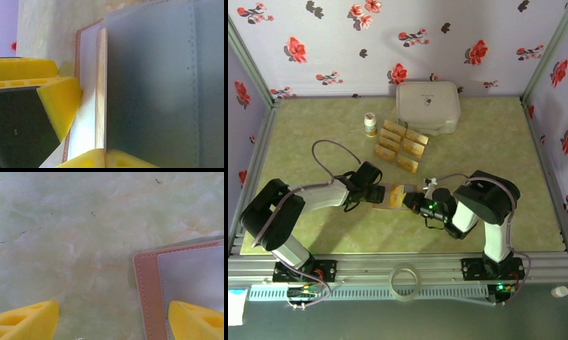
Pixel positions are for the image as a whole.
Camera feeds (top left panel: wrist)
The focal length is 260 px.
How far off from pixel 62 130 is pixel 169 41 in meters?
0.085

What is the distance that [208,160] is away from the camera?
8.1cm

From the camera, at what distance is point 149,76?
4.22 inches

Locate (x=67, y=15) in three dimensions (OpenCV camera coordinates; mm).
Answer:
(-39, -60, 224)

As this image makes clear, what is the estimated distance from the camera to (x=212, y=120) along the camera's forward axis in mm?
80

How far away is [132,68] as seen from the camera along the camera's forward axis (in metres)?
0.119

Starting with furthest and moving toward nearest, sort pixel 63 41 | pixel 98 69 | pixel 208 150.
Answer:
pixel 63 41
pixel 98 69
pixel 208 150

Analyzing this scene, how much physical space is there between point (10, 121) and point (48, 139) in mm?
24

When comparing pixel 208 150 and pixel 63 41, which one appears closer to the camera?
pixel 208 150

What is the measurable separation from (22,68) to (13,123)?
0.103 metres

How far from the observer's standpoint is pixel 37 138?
144 millimetres

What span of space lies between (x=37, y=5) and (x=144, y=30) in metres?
0.298

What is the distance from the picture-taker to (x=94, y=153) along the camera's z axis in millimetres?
89

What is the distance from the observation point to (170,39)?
0.313ft

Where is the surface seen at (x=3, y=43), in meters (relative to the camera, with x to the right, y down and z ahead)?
(-0.281, -0.105, 0.659)

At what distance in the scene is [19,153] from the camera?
141 millimetres

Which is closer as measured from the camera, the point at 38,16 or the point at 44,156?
the point at 44,156
